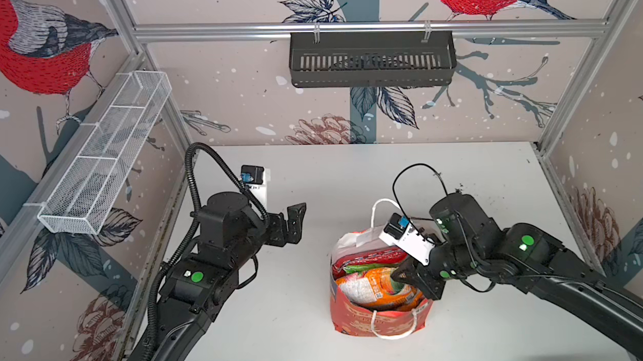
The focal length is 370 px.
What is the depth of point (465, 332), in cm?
85.7
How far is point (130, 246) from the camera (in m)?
0.968
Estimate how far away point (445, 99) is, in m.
1.149
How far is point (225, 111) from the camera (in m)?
1.176
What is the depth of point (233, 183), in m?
0.608
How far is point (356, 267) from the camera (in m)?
0.753
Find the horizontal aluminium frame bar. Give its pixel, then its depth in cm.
(376, 37), 93.2 cm
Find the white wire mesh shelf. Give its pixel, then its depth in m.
(103, 167), 0.773 m
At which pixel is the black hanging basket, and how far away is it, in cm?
(356, 60), 107.7 cm
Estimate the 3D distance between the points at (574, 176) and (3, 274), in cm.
133.4
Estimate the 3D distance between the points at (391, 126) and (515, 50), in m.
0.417
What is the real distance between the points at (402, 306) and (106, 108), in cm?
76.3
